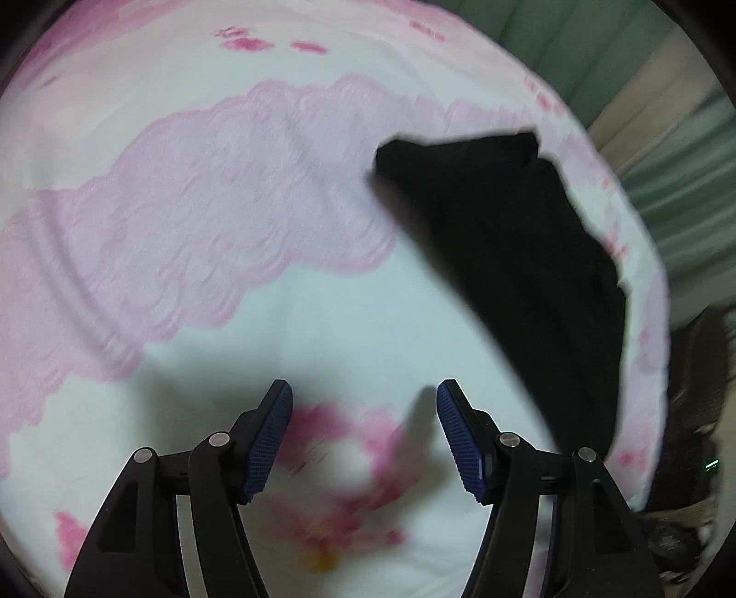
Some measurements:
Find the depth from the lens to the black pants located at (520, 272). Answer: 15.3 cm
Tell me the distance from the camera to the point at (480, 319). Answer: 14.7 cm
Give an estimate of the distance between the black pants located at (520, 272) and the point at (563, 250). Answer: 6.8 cm
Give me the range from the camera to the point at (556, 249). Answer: 17.3 cm
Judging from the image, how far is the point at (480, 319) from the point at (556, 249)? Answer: 9.8 cm
